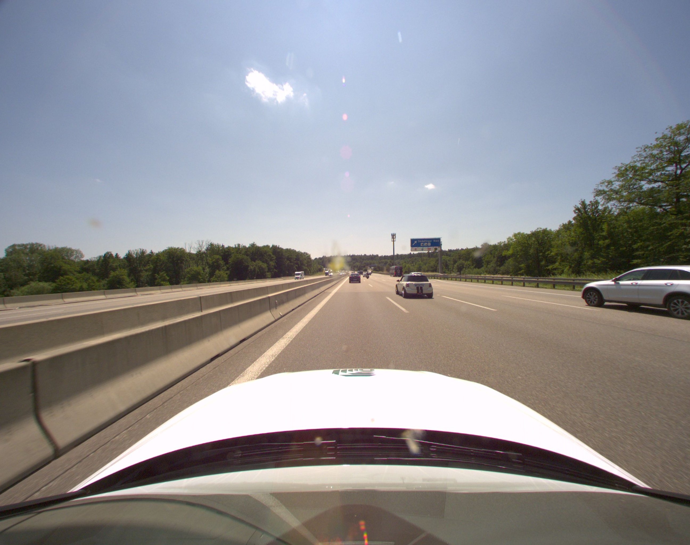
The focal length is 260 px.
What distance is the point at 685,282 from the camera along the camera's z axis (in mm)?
7903

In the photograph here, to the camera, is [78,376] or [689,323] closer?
[78,376]

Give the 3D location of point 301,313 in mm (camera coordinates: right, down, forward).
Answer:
(-1856, 1617, 9836)

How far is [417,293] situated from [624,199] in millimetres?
52527

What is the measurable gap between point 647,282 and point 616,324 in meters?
3.38

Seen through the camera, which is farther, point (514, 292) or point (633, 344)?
point (514, 292)

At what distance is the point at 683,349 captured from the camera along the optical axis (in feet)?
16.3

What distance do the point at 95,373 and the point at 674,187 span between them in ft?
196

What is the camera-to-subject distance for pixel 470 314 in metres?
9.09

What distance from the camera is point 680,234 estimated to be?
35496 mm

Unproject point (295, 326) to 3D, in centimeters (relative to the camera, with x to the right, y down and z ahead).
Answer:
(-156, 159, 747)

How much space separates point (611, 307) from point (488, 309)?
4.71 metres

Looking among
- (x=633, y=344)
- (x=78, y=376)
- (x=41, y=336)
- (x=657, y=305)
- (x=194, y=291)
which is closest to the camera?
(x=78, y=376)

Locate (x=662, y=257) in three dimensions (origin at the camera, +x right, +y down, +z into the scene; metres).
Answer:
(49.31, -2.03, 40.75)

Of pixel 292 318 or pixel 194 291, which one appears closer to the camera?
pixel 292 318

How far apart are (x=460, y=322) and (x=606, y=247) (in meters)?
65.8

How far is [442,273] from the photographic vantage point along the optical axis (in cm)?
5904

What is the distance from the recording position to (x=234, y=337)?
18.2 ft

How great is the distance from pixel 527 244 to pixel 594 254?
25.5 meters

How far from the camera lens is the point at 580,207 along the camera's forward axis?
184 ft

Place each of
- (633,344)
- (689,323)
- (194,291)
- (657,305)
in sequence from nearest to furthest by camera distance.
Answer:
1. (633,344)
2. (689,323)
3. (657,305)
4. (194,291)

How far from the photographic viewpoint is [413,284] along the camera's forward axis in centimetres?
1383

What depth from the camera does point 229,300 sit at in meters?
9.55
